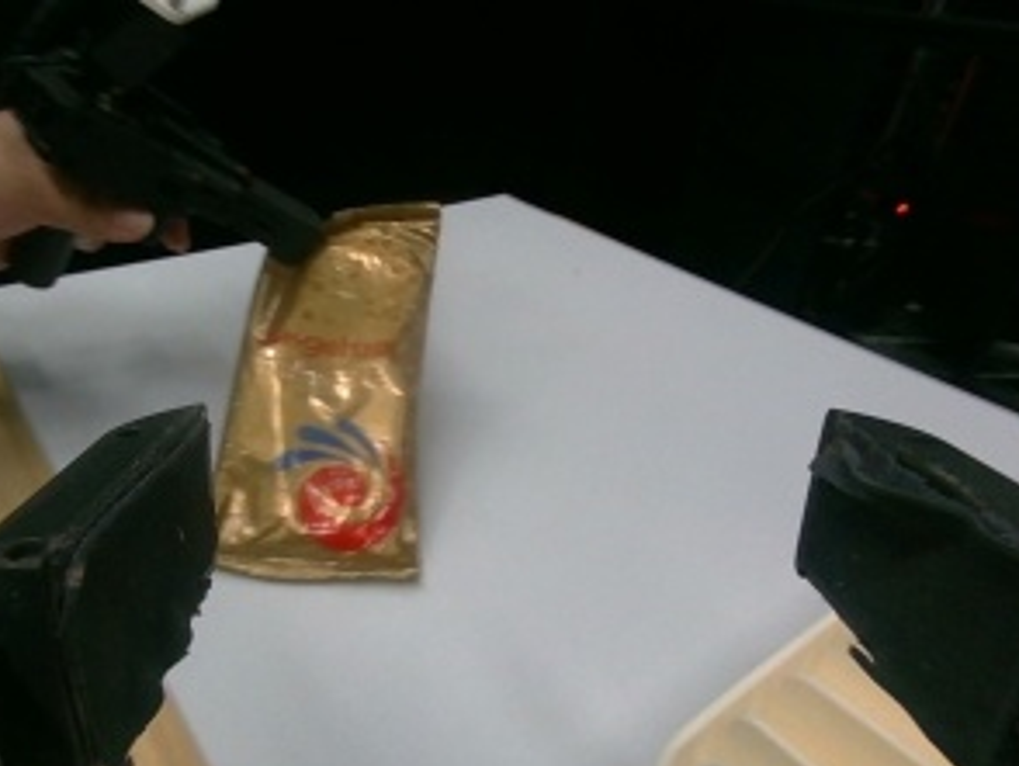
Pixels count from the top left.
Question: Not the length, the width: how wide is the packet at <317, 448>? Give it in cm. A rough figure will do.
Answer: 9

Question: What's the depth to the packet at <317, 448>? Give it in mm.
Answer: 340

